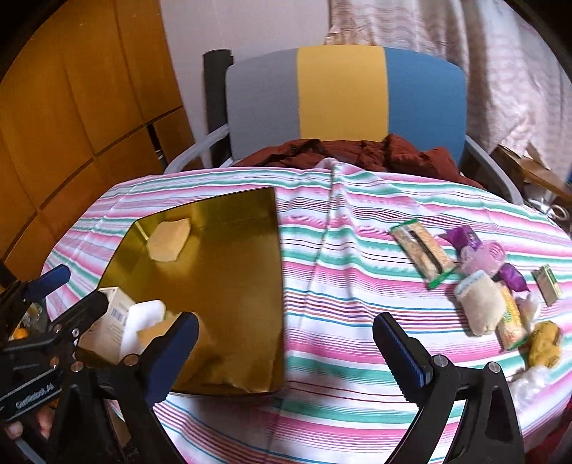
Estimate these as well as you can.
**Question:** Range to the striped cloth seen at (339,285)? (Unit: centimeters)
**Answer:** 24.8 centimeters

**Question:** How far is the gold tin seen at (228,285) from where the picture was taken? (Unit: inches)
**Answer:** 10.8 inches

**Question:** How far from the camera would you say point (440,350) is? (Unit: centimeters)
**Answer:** 17.5 centimeters

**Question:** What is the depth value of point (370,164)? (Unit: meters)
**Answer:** 0.639 meters

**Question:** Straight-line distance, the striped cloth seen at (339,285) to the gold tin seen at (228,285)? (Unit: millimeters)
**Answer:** 138 millimeters

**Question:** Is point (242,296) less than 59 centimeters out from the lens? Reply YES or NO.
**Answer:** YES

